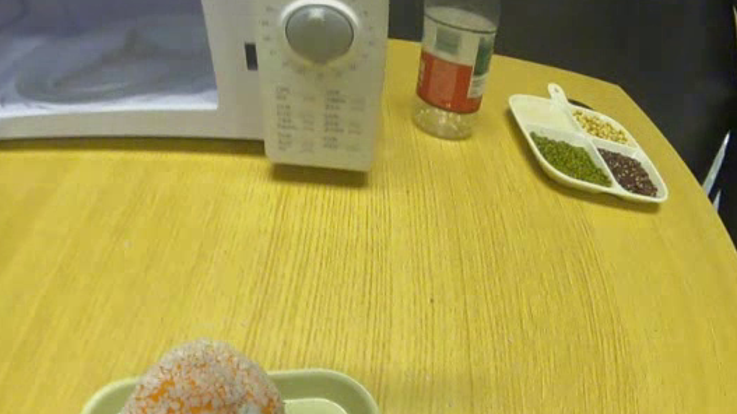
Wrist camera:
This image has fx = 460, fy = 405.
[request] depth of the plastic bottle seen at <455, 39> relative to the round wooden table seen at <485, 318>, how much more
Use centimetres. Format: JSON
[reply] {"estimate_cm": 7}
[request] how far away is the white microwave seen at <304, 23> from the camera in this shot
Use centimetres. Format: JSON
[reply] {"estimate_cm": 24}
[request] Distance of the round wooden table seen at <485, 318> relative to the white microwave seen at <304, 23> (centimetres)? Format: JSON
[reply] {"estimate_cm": 22}
